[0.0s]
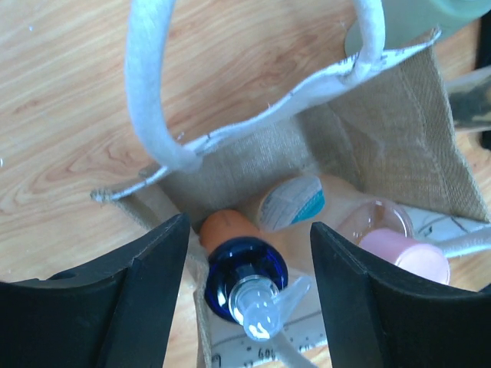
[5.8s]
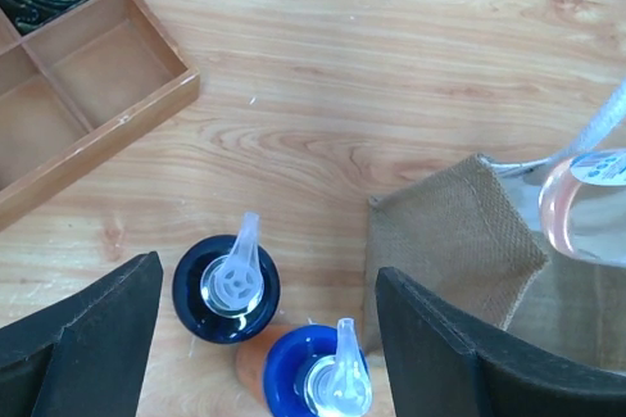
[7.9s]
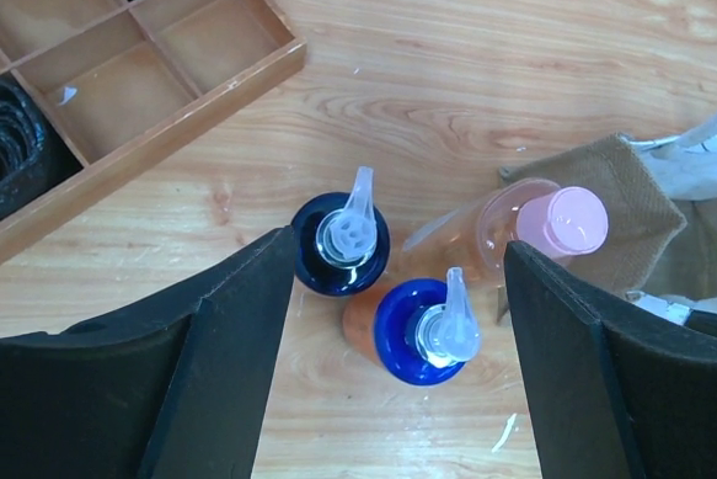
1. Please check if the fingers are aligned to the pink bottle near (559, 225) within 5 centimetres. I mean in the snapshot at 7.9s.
no
